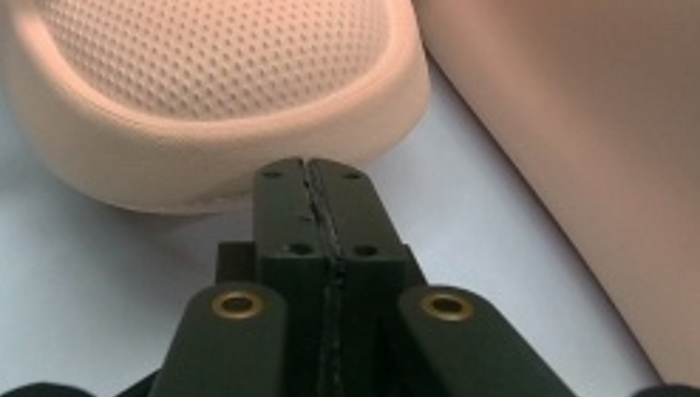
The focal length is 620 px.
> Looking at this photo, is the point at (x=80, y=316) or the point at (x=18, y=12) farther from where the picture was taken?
the point at (x=80, y=316)
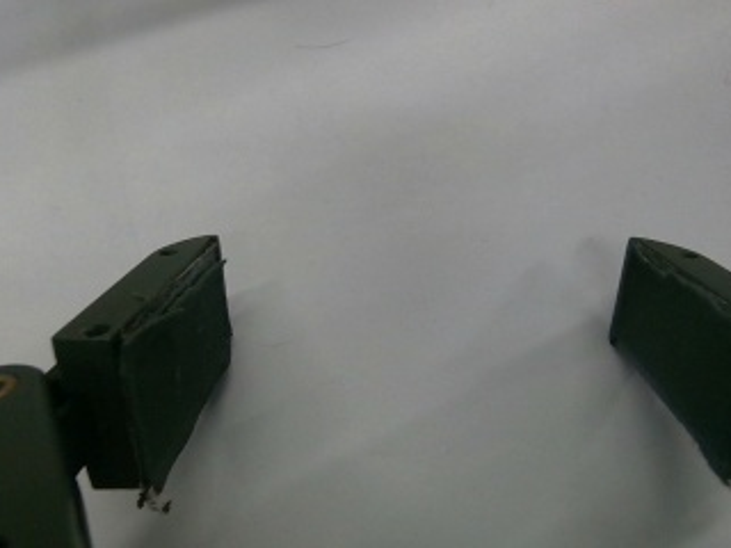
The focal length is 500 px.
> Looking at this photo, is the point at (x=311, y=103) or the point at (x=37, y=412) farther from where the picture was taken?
the point at (x=311, y=103)
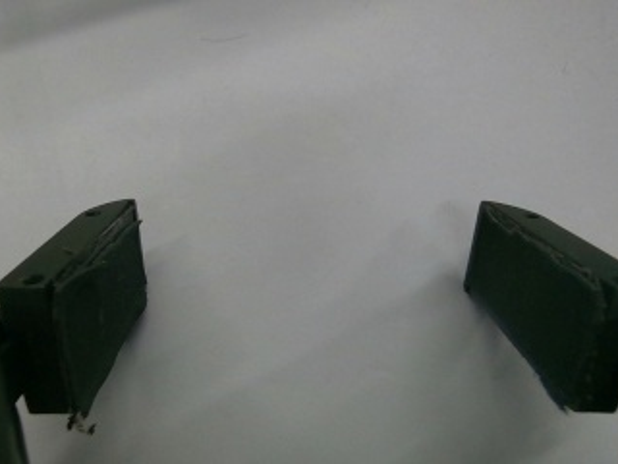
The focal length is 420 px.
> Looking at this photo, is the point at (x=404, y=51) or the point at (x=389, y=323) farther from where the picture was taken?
the point at (x=404, y=51)
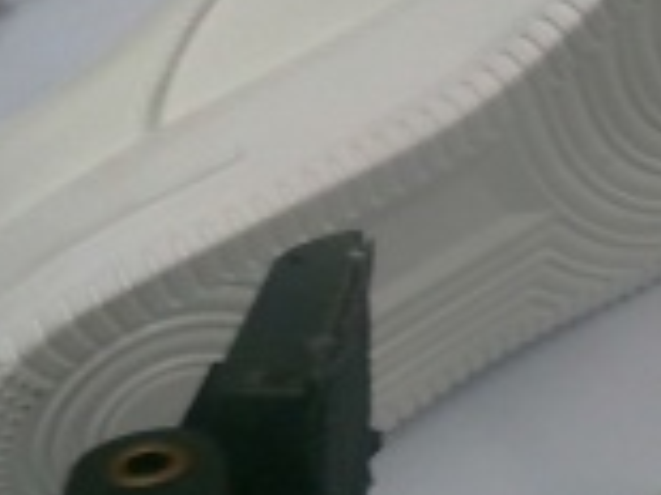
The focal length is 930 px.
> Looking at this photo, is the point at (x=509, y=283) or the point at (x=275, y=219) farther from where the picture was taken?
the point at (x=509, y=283)
